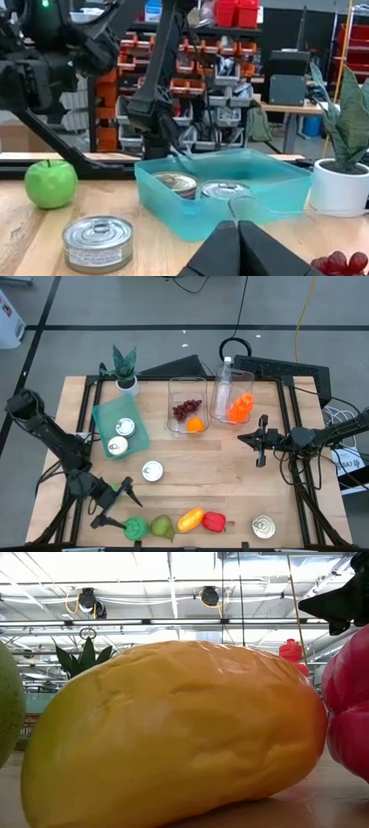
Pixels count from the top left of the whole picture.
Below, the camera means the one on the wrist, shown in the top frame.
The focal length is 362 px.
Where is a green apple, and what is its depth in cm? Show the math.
Position in the image: (50, 182)
Edge pixels: (50, 160), (50, 208)
Span in pixels = 208 − 160 = 48 px
Real span ≈ 7.5 cm
Depth = focal length × real span / span in pixels = 362 × 7.5 / 48 = 56.6 cm
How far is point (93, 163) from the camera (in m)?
0.702
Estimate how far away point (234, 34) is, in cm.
216.0
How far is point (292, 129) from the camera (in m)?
2.601
